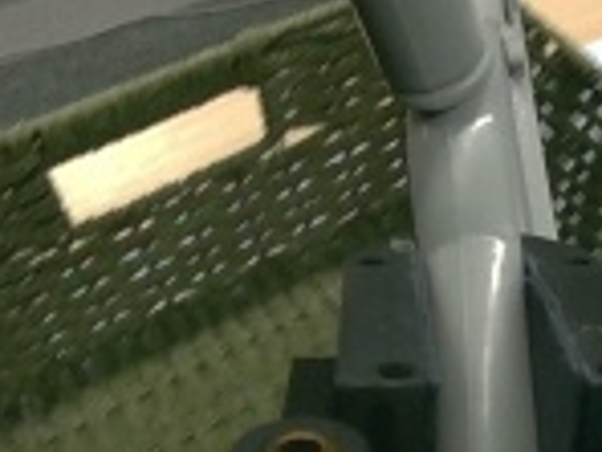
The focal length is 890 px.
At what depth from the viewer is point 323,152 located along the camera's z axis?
14.29 inches

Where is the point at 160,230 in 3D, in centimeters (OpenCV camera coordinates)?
(-5.3, 0.2, 34.6)

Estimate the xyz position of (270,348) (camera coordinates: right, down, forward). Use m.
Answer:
(-0.011, 0.050, 0.361)

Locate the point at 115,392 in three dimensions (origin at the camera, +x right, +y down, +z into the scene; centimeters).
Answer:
(-7.1, 6.5, 35.2)

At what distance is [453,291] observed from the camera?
99mm

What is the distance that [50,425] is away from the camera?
0.344 m

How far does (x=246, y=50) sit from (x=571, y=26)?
0.959 feet

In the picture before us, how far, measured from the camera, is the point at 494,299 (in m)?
0.096

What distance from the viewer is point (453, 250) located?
104 millimetres

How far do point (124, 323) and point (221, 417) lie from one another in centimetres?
5.9

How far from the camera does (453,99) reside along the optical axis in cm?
11.2

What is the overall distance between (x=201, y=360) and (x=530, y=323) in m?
0.277

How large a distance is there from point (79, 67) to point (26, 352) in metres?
1.400

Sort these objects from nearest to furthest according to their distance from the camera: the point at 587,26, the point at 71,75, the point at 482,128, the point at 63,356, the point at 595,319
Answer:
1. the point at 595,319
2. the point at 482,128
3. the point at 63,356
4. the point at 587,26
5. the point at 71,75

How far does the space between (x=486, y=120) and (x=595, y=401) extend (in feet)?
0.158

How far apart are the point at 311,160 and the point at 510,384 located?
27.8cm

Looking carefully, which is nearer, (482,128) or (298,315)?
(482,128)

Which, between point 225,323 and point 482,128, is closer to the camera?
point 482,128

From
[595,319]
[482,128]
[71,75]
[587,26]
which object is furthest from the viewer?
[71,75]

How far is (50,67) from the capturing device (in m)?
1.681

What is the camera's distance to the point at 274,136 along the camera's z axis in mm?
347

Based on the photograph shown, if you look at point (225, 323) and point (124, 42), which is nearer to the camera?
point (225, 323)

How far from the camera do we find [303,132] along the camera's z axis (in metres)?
0.352
